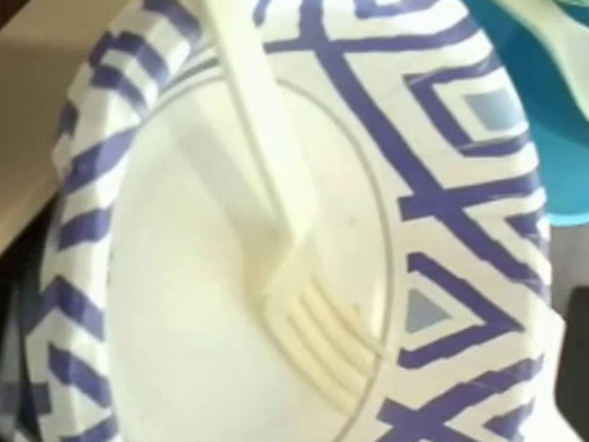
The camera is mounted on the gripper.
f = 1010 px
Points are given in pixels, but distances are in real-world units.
Measure the straight-line distance from the point at (530, 346) to the point at (311, 352). Use a full sentence.
Answer:
The vector from the point at (530, 346) to the point at (311, 352) has a length of 0.056 meters.
Give me the range from the camera to the point at (415, 141). Use a full sentence.
Answer:
The distance from the camera to the point at (415, 141) is 0.257 meters.
Could you check if the point at (340, 268) is closer to the camera than 0.1 meters? Return a boolean.
Answer:
False
